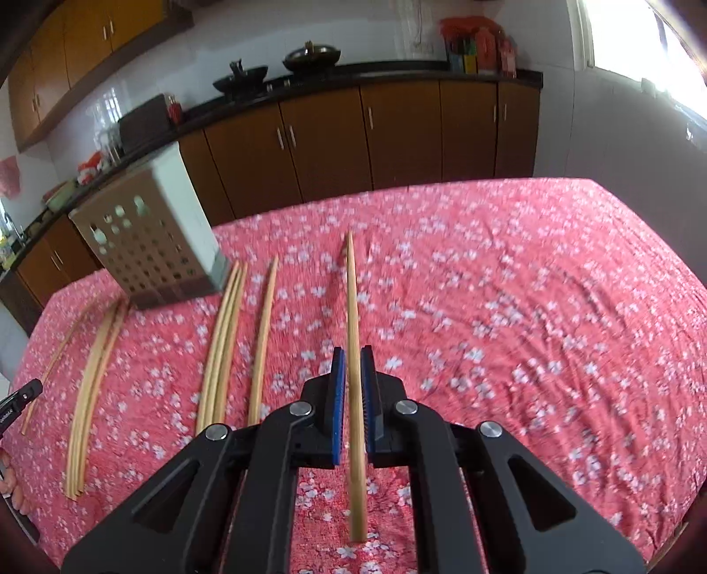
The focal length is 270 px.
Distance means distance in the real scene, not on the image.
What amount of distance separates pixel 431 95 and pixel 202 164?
120.8 cm

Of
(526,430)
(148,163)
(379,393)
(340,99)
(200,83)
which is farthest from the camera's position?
(200,83)

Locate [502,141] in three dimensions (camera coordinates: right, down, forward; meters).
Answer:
(0.913, -0.888, 1.315)

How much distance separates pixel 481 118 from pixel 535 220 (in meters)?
1.367

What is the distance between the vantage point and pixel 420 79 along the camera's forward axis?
3.398 ft

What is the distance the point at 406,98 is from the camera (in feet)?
3.614

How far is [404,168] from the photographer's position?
137.7 centimetres

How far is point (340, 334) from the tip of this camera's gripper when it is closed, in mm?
72

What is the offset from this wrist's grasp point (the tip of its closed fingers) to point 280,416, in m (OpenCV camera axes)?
(-0.022, 0.002, -0.057)

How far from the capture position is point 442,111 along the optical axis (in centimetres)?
116.2

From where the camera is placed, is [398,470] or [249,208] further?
[249,208]

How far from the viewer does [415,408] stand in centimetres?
7.5

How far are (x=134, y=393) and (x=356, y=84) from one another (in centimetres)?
136.4

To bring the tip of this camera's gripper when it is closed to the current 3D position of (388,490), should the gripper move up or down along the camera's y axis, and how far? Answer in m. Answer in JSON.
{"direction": "down", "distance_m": 0.074}

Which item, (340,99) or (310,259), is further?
(340,99)

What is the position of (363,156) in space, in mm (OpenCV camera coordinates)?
(56, -673, 1290)

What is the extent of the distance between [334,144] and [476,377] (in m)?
1.318

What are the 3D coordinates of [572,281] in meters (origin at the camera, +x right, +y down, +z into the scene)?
(0.210, -0.005, 0.199)

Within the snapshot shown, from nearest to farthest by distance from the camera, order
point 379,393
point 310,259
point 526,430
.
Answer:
point 379,393 → point 526,430 → point 310,259

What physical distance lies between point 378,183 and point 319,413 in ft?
4.827

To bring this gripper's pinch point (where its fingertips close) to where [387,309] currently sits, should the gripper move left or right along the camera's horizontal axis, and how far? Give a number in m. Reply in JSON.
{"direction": "right", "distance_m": 0.026}

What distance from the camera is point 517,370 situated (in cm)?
15.4

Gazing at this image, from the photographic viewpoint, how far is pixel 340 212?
32.8 cm

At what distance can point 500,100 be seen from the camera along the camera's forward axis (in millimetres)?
1126

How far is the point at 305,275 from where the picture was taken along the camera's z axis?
253 millimetres

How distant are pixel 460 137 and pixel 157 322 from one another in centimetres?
158.7

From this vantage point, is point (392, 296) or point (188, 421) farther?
point (392, 296)
